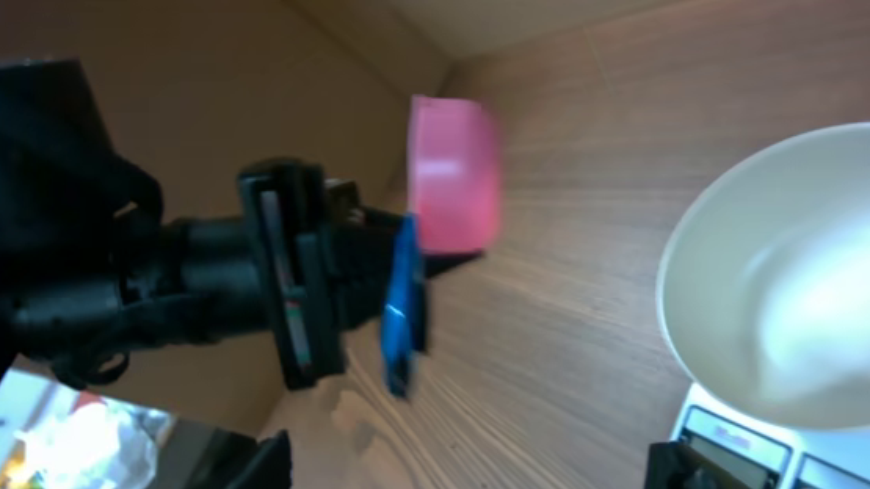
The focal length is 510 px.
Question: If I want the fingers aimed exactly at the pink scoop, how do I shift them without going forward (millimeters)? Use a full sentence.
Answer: Getting the TCP in line with the pink scoop takes 9 mm left and 22 mm up.

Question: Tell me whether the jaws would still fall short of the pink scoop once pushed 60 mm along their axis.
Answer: Yes.

